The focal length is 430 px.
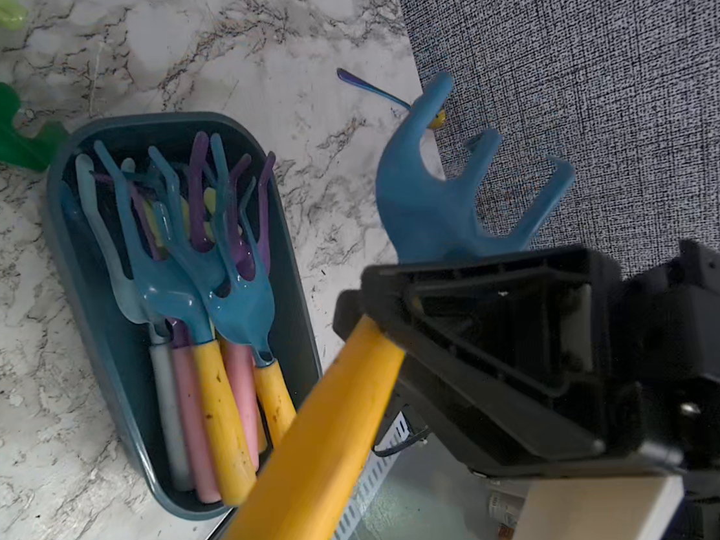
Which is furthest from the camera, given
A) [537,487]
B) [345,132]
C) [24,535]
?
[345,132]

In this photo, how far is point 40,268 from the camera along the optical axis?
247mm

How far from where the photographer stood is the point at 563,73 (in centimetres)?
63.0

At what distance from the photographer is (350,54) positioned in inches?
20.83

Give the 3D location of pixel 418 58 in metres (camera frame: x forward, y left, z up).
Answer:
(0.690, -0.077, 0.282)

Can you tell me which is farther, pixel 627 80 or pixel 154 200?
pixel 627 80

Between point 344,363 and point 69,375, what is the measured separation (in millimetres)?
225

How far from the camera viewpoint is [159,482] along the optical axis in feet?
0.765

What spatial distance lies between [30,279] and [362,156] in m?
0.381

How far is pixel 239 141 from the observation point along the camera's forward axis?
1.026 ft

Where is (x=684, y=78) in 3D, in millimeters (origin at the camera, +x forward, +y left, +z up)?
(584, -352, 195)

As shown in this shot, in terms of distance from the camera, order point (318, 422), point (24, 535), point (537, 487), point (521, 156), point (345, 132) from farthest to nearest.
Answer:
point (521, 156) > point (345, 132) > point (24, 535) > point (537, 487) > point (318, 422)

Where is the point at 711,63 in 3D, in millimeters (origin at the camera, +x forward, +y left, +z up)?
(569, -366, 202)

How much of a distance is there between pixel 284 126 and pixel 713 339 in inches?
14.79

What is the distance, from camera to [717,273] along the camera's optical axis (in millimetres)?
145

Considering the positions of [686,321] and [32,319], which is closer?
[686,321]

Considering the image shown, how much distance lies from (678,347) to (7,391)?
12.36 inches

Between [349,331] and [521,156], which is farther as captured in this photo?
[521,156]

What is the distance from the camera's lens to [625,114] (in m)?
0.620

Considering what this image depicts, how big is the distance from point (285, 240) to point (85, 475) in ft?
0.697

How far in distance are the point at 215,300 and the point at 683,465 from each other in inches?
8.45

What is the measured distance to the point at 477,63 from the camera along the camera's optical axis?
666 millimetres

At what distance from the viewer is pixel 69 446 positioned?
24.7 cm
